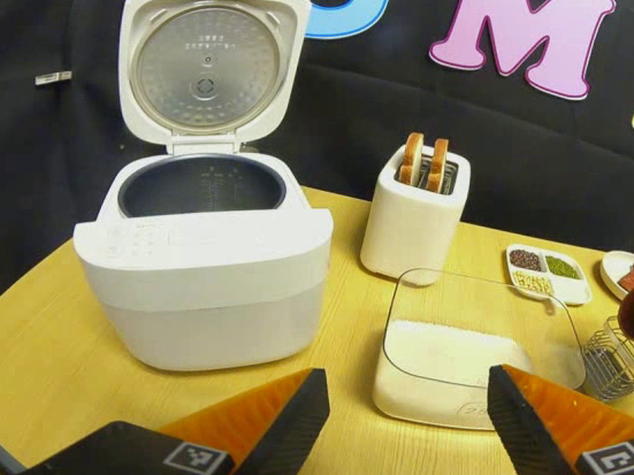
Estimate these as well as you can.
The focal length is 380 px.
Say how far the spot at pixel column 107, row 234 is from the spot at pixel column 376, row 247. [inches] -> about 14.0 in
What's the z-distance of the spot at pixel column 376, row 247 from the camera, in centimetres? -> about 51.2 cm
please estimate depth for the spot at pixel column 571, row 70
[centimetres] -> about 51.1 cm
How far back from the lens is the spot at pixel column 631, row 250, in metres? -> about 0.636 m
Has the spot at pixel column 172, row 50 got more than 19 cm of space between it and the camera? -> yes
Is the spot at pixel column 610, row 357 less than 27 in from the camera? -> yes
